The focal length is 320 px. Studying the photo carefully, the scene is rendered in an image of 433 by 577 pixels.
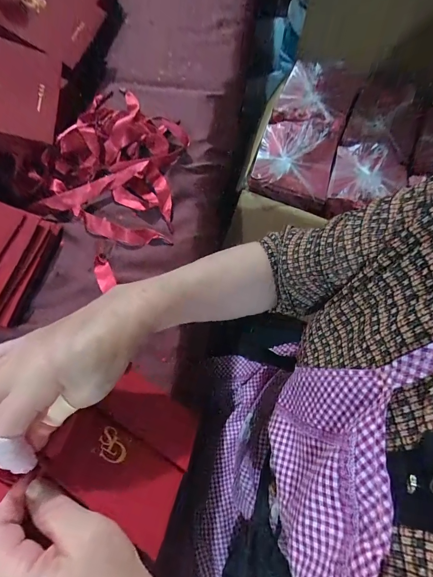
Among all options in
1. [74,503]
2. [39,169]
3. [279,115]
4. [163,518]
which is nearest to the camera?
[74,503]

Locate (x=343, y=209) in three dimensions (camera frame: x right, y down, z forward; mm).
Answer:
(222, -138, 562)

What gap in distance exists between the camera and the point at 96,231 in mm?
423

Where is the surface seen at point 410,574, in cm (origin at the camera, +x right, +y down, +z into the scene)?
(10.7, 15.8, 17.4)

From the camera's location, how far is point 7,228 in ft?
1.220

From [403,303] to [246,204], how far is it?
404mm

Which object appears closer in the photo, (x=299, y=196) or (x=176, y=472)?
(x=176, y=472)

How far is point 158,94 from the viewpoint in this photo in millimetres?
546

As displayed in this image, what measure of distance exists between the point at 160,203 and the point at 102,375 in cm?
28.4

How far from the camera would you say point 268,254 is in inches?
13.44

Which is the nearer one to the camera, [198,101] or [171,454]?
[171,454]

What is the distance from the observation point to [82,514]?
202 millimetres

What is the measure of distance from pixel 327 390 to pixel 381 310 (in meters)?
0.079

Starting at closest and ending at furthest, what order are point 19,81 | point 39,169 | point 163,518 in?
point 163,518 < point 39,169 < point 19,81

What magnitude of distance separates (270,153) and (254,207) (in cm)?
11.3

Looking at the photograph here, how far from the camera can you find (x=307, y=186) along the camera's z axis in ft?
1.891

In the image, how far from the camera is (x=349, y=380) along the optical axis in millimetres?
245

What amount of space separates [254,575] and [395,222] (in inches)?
16.71

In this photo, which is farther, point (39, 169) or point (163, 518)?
point (39, 169)

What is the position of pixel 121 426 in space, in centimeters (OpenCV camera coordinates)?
(-8.4, 12.3, 27.8)

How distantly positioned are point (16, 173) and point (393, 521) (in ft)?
1.773

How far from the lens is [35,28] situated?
18.25 inches

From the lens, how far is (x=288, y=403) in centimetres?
32.6
